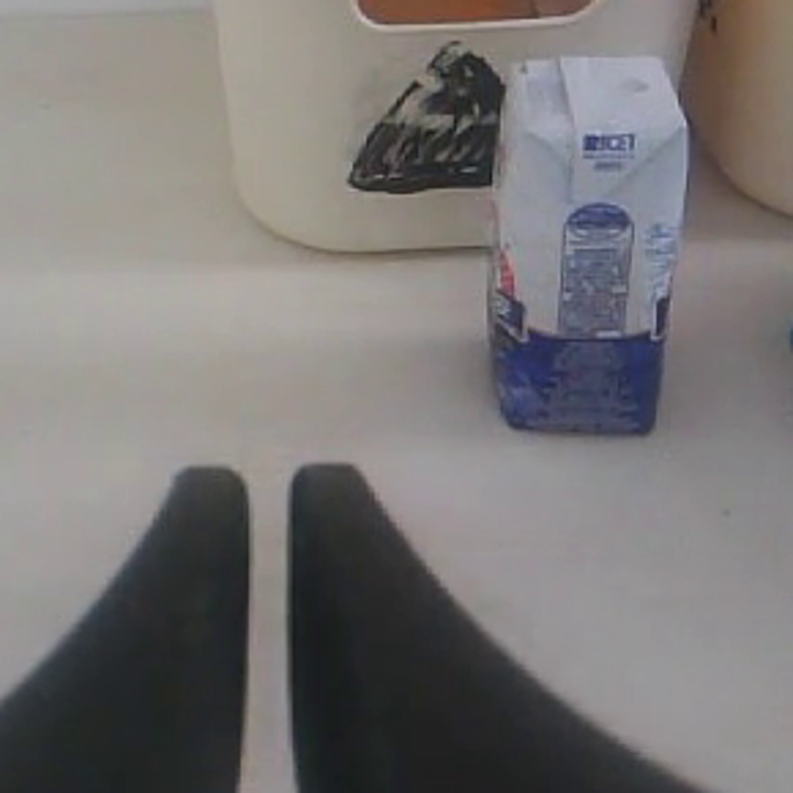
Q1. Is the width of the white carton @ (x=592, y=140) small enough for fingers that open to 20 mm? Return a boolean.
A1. false

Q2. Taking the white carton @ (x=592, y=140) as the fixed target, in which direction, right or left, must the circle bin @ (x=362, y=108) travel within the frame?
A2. right

